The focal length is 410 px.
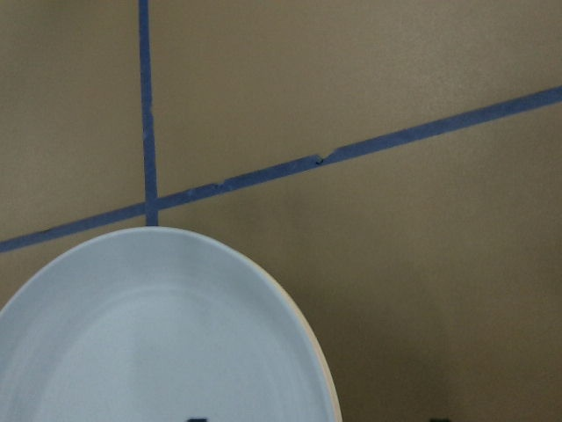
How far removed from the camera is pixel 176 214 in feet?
0.941

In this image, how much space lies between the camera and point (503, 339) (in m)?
0.209

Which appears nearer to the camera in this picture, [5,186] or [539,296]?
[539,296]

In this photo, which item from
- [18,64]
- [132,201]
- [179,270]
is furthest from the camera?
[18,64]

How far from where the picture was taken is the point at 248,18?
32.6cm

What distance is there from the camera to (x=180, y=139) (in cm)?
30.8

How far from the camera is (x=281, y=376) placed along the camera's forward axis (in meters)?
0.214

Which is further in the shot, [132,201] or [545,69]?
[132,201]

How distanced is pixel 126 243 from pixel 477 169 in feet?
0.697

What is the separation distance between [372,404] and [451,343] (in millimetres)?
53

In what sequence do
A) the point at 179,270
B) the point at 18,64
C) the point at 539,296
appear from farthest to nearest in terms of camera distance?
the point at 18,64, the point at 179,270, the point at 539,296

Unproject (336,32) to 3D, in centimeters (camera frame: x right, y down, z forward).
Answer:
(4.0, -12.9, 29.7)

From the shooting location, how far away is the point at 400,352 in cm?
22.1

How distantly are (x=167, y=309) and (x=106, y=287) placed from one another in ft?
0.137

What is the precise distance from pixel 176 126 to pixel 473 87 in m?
0.210

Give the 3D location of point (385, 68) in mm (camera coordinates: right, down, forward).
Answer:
(71, -96, 277)

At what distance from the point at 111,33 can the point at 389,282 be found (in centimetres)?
32.7

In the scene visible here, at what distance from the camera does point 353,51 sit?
28.8cm

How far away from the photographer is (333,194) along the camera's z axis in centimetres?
25.9

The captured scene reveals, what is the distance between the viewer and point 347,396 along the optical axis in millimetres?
221

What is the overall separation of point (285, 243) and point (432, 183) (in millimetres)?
96

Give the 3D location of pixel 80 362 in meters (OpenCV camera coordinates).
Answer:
(-0.125, 0.095, 0.251)

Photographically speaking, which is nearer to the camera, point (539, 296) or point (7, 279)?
point (539, 296)
